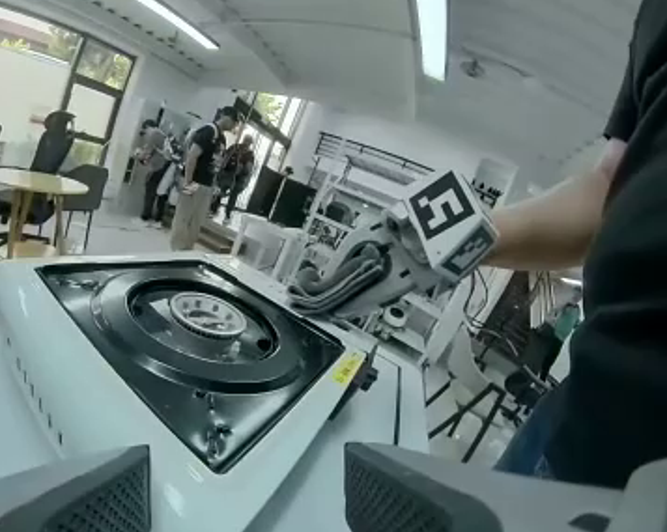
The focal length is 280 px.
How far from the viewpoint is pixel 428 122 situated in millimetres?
4011

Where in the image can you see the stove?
[197,331]

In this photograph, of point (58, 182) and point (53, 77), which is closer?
point (58, 182)

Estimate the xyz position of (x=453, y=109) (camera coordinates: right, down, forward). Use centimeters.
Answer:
(165.9, -208.5, 367.9)

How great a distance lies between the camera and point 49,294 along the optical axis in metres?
0.14

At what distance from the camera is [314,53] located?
3385 millimetres

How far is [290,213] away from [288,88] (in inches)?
103.32

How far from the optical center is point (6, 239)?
120.3 cm

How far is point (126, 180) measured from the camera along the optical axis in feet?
12.36

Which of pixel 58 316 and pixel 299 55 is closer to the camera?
pixel 58 316

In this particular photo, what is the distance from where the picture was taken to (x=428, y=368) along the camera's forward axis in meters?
3.44

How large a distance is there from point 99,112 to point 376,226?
17.431 feet

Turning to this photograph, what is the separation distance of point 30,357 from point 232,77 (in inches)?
224.84

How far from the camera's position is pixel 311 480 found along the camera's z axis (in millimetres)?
228

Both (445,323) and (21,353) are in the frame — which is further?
(445,323)

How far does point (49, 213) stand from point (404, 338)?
400.1 centimetres

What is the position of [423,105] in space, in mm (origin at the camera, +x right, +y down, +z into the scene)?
(1336, -2255, 3918)

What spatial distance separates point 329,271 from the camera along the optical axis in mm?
351
